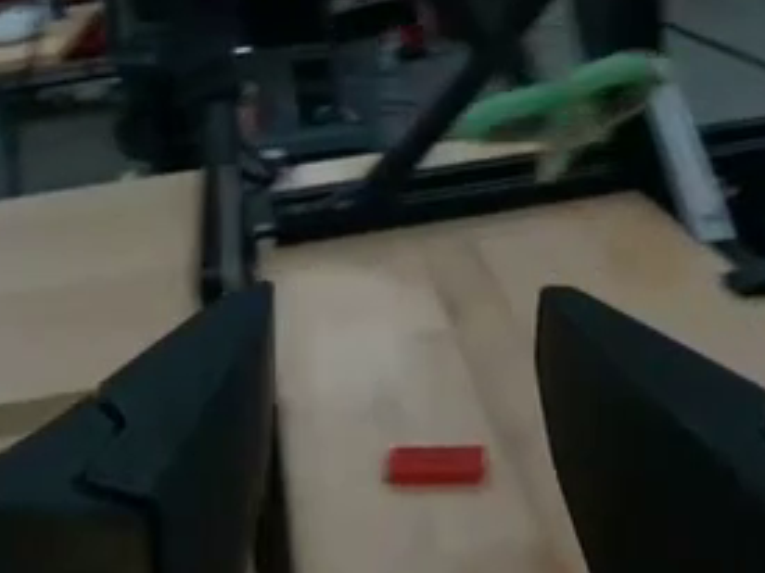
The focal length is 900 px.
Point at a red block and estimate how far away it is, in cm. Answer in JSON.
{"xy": [432, 465], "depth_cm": 44.2}
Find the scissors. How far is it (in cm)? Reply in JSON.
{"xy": [557, 98], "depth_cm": 34.5}
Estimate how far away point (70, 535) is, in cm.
4.5
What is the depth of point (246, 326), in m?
0.092
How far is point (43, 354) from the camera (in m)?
0.301
